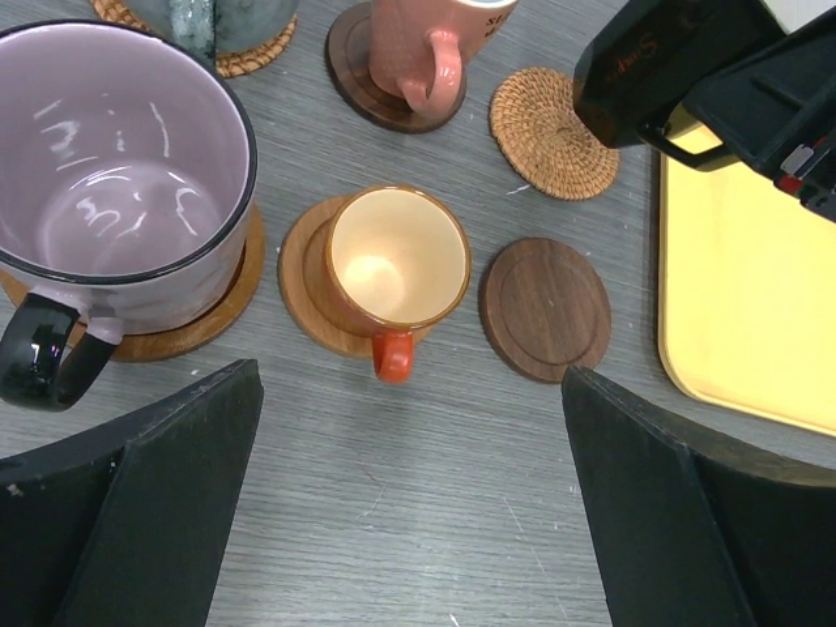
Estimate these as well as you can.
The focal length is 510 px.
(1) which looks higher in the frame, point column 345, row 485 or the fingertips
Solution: The fingertips.
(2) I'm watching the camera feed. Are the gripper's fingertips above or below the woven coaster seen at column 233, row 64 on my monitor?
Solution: Below.
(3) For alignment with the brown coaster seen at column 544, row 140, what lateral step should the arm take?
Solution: 8.4 centimeters right.
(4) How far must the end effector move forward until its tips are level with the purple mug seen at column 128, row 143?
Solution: Around 10.2 centimeters.
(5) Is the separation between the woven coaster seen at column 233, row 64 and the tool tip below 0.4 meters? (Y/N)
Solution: Y.
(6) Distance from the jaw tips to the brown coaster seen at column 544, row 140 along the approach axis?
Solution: Around 22.2 centimeters.
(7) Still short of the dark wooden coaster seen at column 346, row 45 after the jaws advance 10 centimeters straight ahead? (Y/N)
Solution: Y.
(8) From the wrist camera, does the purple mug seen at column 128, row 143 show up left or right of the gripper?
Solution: Left.
